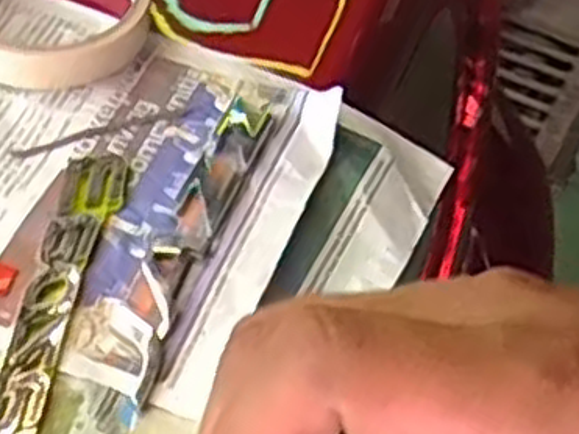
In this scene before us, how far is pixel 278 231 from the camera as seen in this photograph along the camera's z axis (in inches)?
14.67

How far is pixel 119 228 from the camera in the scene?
371mm

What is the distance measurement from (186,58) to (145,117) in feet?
0.122

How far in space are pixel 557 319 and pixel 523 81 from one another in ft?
6.500

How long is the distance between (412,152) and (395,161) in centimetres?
1.2

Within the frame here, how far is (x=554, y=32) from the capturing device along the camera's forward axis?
2.317 metres

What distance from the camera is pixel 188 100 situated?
41.6 centimetres

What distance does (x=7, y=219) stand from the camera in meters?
0.372

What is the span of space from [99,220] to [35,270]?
32mm

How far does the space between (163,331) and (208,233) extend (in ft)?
0.143

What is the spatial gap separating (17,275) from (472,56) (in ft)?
1.554

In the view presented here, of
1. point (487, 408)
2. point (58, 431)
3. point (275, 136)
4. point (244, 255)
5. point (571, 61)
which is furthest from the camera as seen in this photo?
point (571, 61)

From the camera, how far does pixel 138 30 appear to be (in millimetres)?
427

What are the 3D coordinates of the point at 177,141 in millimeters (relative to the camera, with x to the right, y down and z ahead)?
(-45, -30, 401)

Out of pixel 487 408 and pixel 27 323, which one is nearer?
pixel 487 408

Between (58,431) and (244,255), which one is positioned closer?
(58,431)

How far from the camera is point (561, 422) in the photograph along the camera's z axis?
0.175 meters

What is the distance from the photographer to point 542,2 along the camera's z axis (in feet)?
7.501

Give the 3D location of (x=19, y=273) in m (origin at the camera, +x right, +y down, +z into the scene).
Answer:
(-0.096, 0.020, 0.354)

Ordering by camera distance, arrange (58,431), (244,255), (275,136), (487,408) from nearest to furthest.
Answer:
(487,408)
(58,431)
(244,255)
(275,136)

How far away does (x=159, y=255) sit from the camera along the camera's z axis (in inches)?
14.21

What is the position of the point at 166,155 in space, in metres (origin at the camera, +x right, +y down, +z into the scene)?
(-0.048, -0.024, 0.396)
